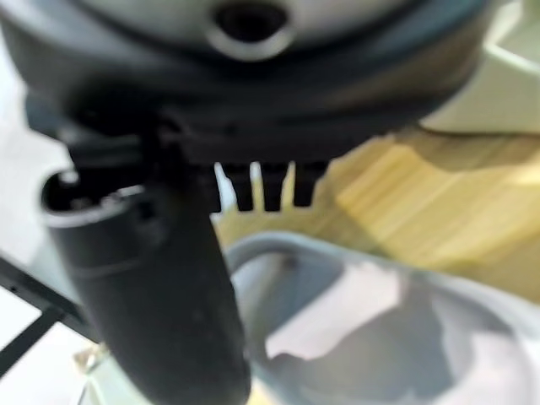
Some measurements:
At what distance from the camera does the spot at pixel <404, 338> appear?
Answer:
11.1cm.
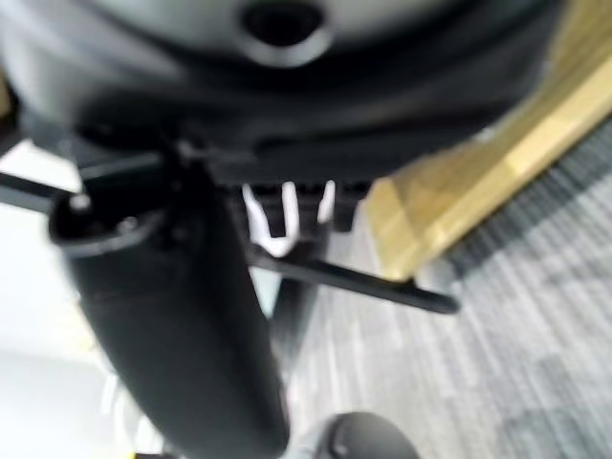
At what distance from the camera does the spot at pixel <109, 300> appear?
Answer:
4.8cm.
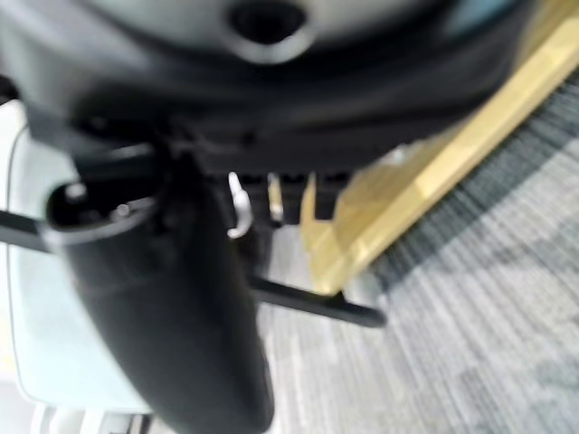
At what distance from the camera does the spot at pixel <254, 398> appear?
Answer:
7.8cm.
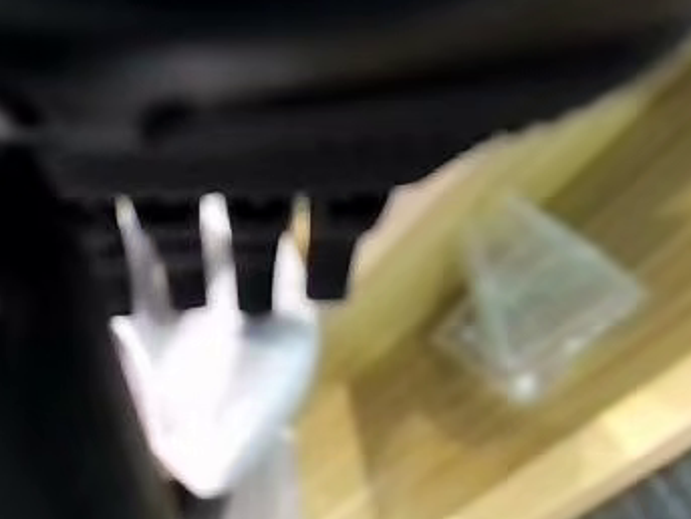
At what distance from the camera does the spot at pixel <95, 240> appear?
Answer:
15.2cm.
